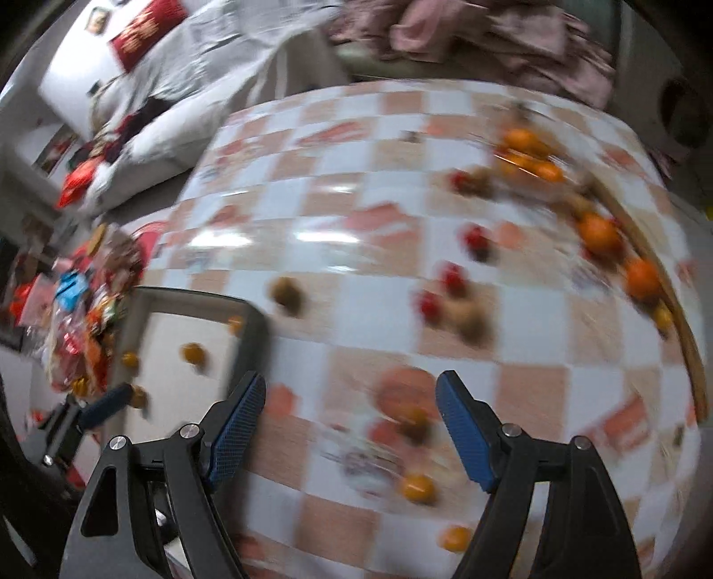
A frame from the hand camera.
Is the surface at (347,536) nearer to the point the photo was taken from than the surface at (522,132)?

yes

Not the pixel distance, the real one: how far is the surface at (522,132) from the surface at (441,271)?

approximately 19.4 cm

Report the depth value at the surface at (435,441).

approximately 17.6 cm

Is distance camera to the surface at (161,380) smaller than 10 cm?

no

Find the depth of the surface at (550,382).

approximately 16.4 cm

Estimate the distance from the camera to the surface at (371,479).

approximately 17.6 cm

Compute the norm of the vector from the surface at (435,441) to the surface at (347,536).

approximately 10.8 cm

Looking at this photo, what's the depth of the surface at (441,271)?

approximately 21.9 cm

